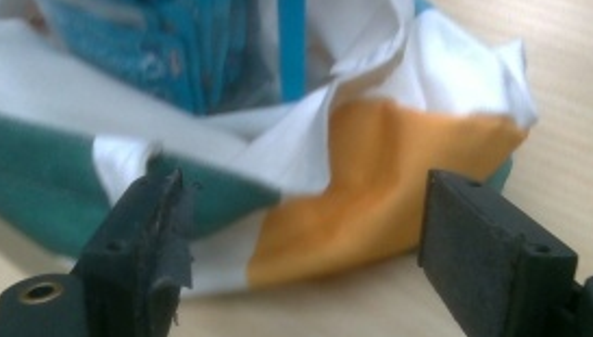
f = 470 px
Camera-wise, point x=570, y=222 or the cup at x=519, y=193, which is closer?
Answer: cup not found
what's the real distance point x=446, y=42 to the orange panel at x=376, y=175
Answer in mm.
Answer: 67
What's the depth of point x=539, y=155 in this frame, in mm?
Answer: 244
